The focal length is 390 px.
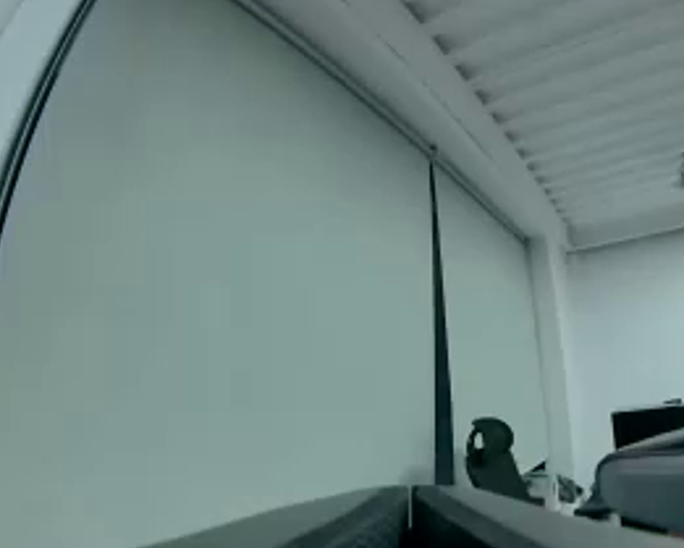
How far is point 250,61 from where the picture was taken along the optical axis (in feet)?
4.323

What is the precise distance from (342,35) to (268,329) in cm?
125.9

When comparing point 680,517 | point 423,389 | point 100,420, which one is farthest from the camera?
point 423,389

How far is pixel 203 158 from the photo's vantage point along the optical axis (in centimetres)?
110.0

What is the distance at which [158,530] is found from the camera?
2.503ft

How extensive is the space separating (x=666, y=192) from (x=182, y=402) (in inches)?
166.86

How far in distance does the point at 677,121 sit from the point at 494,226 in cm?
159.4

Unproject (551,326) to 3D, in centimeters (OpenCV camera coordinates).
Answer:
(182.4, 45.9, 310.7)

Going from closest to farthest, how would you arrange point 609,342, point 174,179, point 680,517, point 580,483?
point 680,517 → point 174,179 → point 580,483 → point 609,342

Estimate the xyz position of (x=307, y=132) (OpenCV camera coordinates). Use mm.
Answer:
(-138, -544, 1480)

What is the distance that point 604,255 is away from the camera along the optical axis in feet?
12.318

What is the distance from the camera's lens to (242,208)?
1.177 metres

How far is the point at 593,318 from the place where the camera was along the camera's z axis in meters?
3.616

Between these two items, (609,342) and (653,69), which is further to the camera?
(609,342)

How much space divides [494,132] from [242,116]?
182.8cm

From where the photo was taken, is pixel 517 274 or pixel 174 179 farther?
pixel 517 274

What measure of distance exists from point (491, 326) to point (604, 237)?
243.9cm

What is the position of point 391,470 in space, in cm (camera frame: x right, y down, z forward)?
(18.4, 78.7, 145.4)

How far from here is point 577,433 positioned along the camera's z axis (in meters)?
2.906

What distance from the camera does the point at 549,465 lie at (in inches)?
108.48

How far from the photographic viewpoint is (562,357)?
2970 mm

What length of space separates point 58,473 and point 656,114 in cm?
338.6

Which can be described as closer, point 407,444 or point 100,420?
point 100,420
